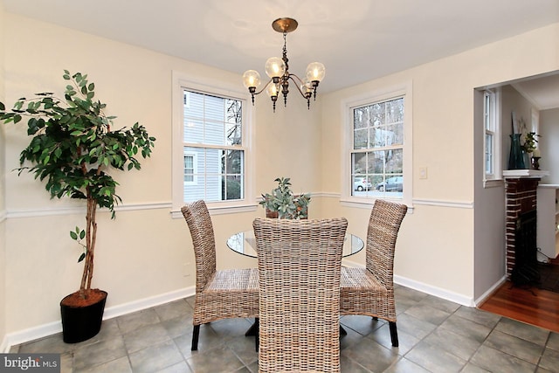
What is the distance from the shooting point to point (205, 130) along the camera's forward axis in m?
3.17

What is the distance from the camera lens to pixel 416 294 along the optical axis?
297 centimetres

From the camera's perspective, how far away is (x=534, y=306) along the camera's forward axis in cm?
269

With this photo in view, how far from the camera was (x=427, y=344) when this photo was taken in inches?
81.7

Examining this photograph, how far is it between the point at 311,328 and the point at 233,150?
2336mm

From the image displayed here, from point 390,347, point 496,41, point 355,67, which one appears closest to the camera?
point 390,347

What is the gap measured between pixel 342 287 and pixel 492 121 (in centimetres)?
274

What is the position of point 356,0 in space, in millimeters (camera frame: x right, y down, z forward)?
(534, -1284, 1918)

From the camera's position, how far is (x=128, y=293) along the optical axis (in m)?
2.62

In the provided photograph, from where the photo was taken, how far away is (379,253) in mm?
2127

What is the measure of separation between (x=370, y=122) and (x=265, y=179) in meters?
1.60

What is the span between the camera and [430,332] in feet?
7.34

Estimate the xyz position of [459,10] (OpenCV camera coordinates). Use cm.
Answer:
(133, -130, 204)

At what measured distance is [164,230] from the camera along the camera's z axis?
9.27ft

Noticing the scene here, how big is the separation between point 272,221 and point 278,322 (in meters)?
0.57

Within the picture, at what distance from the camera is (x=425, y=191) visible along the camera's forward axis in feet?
10.0

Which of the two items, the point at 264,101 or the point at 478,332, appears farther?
the point at 264,101

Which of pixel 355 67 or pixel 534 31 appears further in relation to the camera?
pixel 355 67

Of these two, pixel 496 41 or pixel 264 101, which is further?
pixel 264 101

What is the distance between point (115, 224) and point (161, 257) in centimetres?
54

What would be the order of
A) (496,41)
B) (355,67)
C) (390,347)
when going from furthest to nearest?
(355,67) → (496,41) → (390,347)

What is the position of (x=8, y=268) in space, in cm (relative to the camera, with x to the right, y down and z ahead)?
(-205, 62, 210)

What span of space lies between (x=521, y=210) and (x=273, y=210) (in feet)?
10.7
